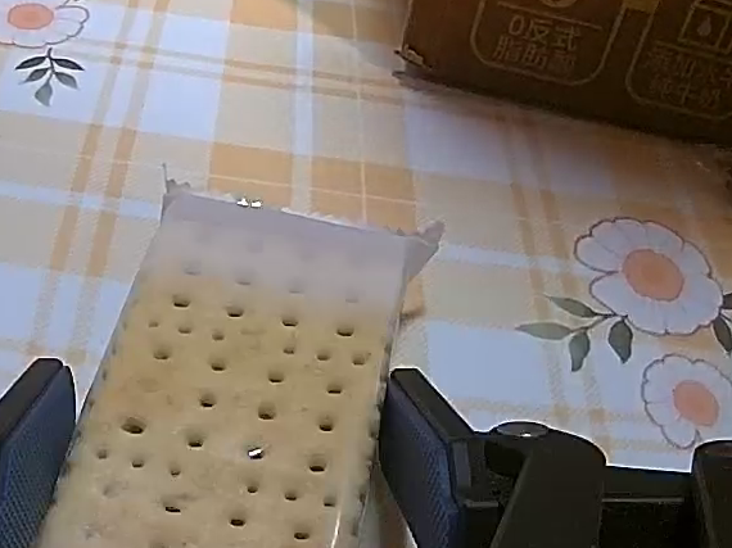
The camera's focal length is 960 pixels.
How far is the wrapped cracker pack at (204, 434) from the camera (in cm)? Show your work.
Real size ≈ 4.4 cm
Opposite edges: (85, 405), (370, 475)
Size in pixels = √((370 − 85)² + (475 − 405)²) = 293 px
Distance from the camera = focal length × real size / size in pixels = 960 × 4.4 / 293 = 14.4 cm
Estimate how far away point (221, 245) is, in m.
0.167
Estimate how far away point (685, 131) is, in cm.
24.7
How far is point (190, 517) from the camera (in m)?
0.127
